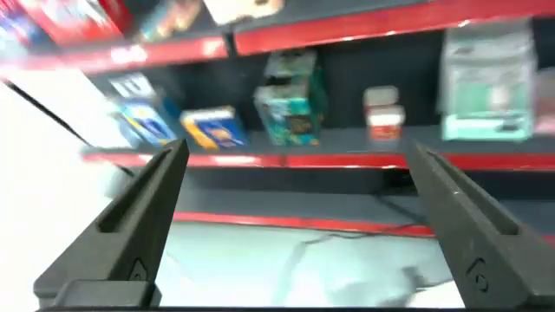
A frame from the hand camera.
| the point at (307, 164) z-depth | 0.82 metres. |
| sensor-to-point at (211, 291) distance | 1.13 metres. |
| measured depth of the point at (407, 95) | 0.86 metres. |
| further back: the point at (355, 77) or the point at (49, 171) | The point at (49, 171). |
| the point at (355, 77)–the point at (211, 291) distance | 0.96 metres. |
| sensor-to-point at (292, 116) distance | 0.74 metres. |
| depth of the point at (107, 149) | 1.04 metres. |
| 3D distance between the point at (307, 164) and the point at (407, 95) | 0.37 metres. |
